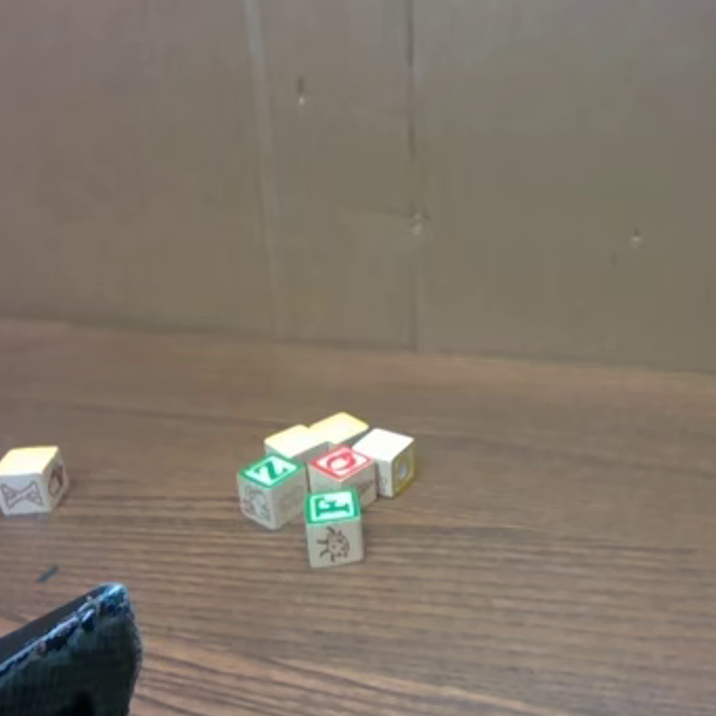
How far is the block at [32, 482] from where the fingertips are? 41.6 cm.
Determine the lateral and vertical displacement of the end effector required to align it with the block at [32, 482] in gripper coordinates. 26.6 cm left / 16.2 cm down.
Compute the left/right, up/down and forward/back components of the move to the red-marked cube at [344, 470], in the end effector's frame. 7.3 cm left / 15.5 cm down / 28.2 cm forward.
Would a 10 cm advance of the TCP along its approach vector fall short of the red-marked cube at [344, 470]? Yes.
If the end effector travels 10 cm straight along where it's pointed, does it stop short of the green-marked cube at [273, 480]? Yes.
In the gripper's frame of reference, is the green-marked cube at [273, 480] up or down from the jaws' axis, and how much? 15.4 cm down.
